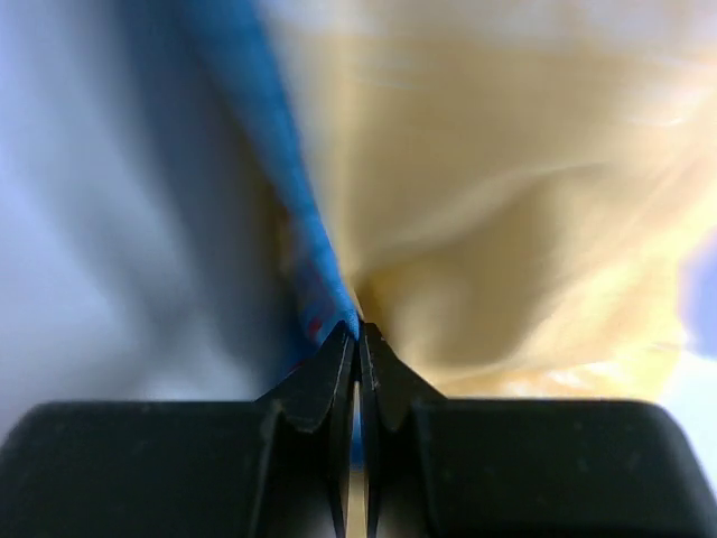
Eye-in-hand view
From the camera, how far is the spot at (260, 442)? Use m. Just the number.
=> 0.033
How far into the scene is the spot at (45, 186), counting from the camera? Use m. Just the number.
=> 0.111
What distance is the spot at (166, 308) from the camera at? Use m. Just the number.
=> 0.157
